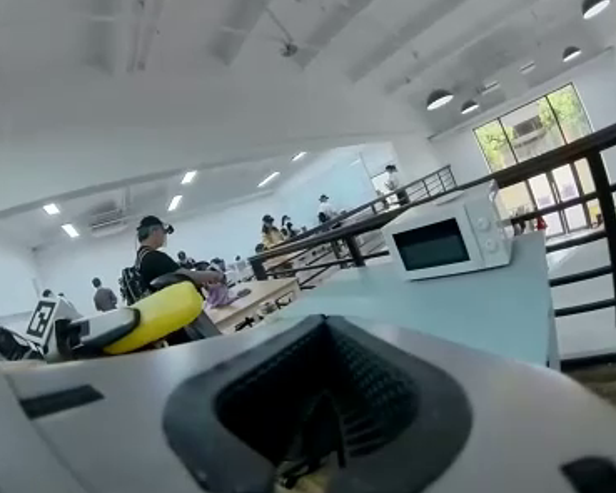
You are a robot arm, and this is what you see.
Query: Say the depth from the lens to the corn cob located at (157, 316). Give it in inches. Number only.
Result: 9.9
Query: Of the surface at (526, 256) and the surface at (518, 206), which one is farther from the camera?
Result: surface at (518, 206)
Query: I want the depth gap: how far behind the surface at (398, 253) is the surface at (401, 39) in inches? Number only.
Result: 94.6
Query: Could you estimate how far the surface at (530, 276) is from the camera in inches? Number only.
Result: 23.0
